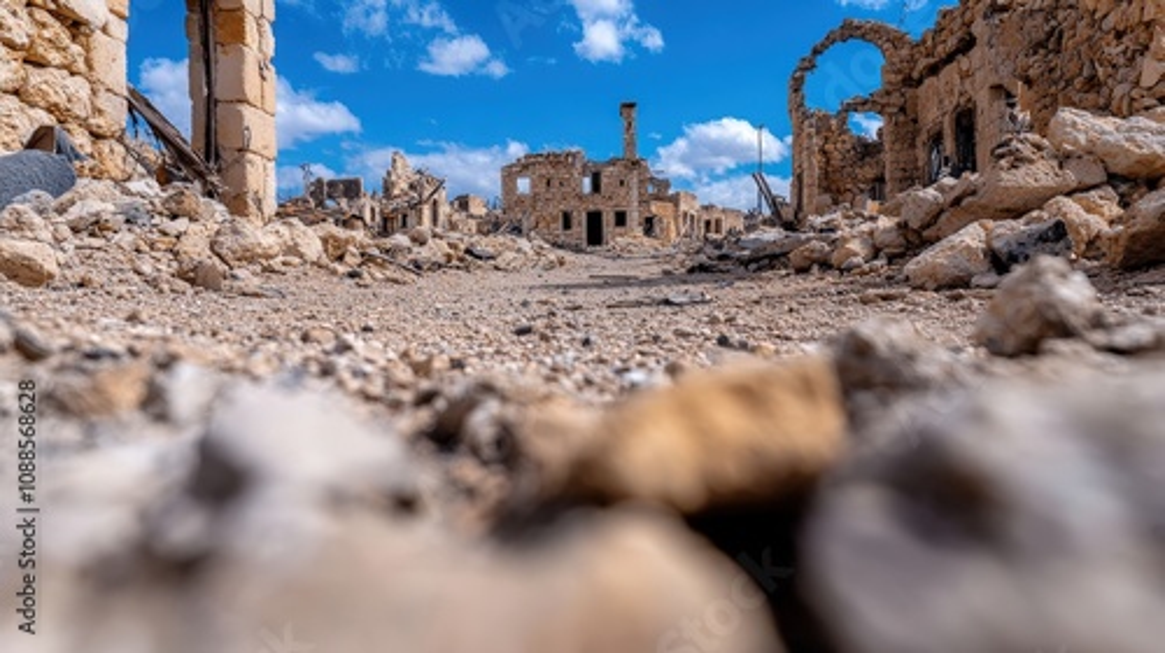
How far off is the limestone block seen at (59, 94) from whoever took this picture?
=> Its depth is about 4.52 m.
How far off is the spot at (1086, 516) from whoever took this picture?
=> Its depth is about 1.16 m.
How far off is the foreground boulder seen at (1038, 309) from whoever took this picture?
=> Its depth is about 1.57 m.
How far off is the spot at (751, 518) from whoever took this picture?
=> Its depth is about 1.26 m.
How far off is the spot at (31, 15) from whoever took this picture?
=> Its depth is about 4.38 m.
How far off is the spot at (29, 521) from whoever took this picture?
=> Its depth is about 1.27 m.
